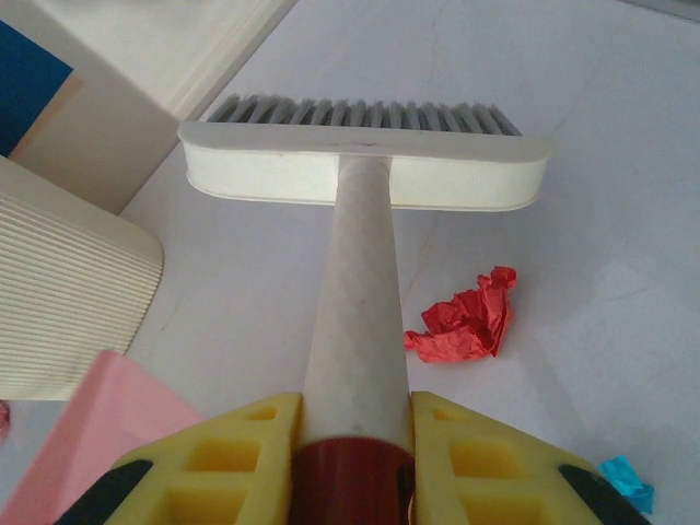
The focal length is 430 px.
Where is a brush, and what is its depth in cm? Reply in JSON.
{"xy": [361, 163], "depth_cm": 15.5}
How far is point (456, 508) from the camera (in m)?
0.06
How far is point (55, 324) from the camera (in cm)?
38.8
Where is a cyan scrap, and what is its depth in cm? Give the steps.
Pixel: (627, 479)
Endpoints: (607, 460), (653, 506)
Size in the image = sqrt((653 - 607)**2 + (506 - 460)**2) = 65 px
Real size ~ 2.9 cm
Depth = focal length * real size / size in the image = 430 * 2.9 / 65 = 19.2 cm
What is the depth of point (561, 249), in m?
0.25
